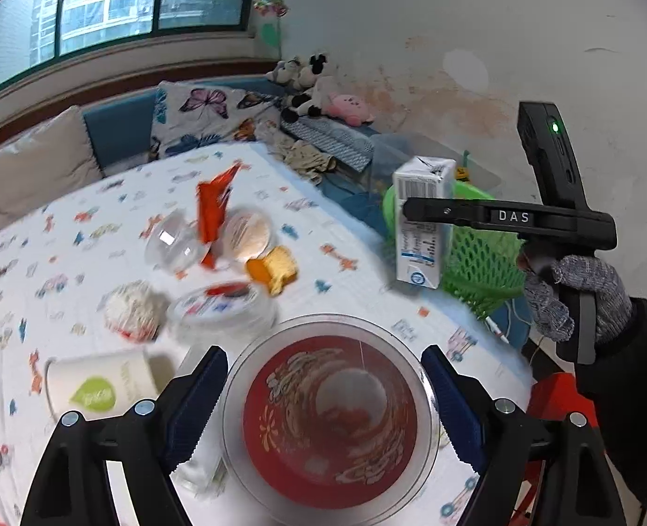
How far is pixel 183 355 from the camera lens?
0.222 metres

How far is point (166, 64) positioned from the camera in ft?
4.232

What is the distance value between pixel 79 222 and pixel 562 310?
59.5cm

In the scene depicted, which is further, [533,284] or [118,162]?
[118,162]

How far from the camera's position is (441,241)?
0.227 metres

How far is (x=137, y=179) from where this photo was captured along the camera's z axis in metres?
0.428

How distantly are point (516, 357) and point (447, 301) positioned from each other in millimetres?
112

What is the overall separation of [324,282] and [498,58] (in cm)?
102.6

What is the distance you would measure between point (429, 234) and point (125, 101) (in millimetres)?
1245

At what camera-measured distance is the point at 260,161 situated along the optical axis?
51.8cm

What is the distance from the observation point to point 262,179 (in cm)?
46.6

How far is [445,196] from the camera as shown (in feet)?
0.689

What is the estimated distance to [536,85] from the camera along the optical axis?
24.52 inches

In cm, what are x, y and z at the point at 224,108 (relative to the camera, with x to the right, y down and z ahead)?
(-41.8, -65.8, 104.5)

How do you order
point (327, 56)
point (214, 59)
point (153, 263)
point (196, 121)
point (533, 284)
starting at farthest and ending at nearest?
1. point (214, 59)
2. point (327, 56)
3. point (196, 121)
4. point (153, 263)
5. point (533, 284)

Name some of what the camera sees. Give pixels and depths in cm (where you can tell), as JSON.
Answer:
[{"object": "patterned tablecloth", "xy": [66, 245]}, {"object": "yellow-orange scrap", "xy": [274, 267], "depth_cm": 28.9}, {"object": "orange wrapper", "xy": [213, 207], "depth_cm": 25.7}, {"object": "crumpled paper ball", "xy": [130, 311], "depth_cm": 18.9}, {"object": "basket", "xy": [481, 258]}, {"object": "clear plastic cup", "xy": [330, 422]}]

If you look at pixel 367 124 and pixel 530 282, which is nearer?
pixel 530 282

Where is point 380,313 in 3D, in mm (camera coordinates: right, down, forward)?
(59, 53, 293)
